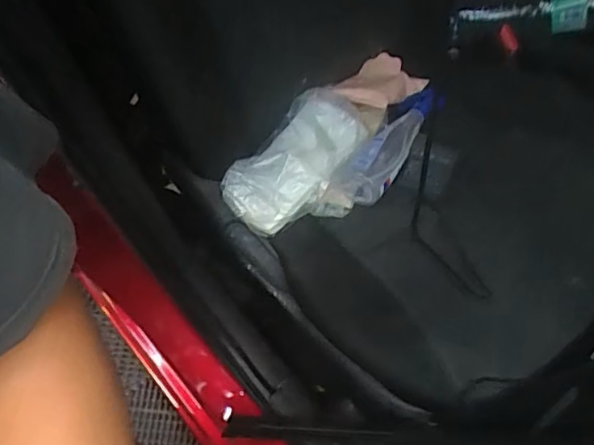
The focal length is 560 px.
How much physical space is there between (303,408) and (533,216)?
42.8 centimetres

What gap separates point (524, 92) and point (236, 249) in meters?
0.47

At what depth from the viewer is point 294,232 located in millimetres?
779

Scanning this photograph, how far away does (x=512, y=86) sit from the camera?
2.656 ft

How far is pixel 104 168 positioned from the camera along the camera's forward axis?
0.64 m

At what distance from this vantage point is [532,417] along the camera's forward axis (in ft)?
2.85

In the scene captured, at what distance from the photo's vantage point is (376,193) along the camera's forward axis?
754 mm

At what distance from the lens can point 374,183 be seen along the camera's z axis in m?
0.75

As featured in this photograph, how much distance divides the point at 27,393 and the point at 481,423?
2.399 ft

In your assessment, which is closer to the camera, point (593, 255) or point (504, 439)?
point (593, 255)

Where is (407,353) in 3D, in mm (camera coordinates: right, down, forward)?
(128, 152, 649)

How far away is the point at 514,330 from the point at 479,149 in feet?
0.89

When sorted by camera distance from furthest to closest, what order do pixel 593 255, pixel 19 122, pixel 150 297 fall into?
pixel 150 297, pixel 593 255, pixel 19 122

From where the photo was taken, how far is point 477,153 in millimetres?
784

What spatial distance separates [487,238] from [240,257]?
34.9cm

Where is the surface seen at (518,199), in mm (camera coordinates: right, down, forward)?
(295, -31, 746)

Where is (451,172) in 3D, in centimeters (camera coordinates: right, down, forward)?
(21.1, -6.9, 76.9)

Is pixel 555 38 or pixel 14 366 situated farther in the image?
pixel 555 38

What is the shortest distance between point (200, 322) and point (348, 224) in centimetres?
24.9

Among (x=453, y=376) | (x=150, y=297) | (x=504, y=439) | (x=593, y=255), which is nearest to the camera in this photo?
(x=453, y=376)

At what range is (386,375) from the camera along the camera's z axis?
66.6 centimetres

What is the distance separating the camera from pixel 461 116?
0.80 m
